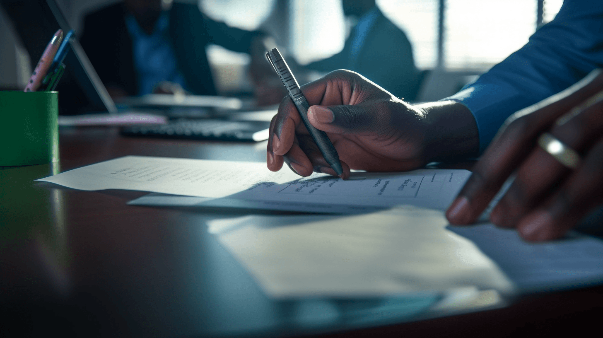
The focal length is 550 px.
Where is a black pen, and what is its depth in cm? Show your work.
Position in the image: (303, 109)
Edge pixels: (271, 51), (342, 176)
Size in pixels = √((342 − 271)² + (176 − 51)²) = 144 px
True size ≈ 11.7 cm
Depth = focal length × true size ÷ size in pixels = 550 × 11.7 ÷ 144 = 44.7 cm
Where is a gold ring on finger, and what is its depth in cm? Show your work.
Position in the image: (559, 151)
Edge pixels: (540, 136), (578, 164)
Size in pixels = √((578 − 540)² + (164 − 136)²) = 47 px
True size ≈ 2.6 cm
Depth = focal length × true size ÷ size in pixels = 550 × 2.6 ÷ 47 = 30.4 cm
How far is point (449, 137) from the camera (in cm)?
51.7
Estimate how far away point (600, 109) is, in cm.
30.2
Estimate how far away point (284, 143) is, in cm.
45.7
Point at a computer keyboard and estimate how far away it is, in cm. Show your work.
Position in the image: (203, 130)
Edge pixels: (121, 130), (267, 130)
Size in pixels = 267 − 121 = 146 px
True size ≈ 18.9 cm
Depth = focal length × true size ÷ size in pixels = 550 × 18.9 ÷ 146 = 71.2 cm
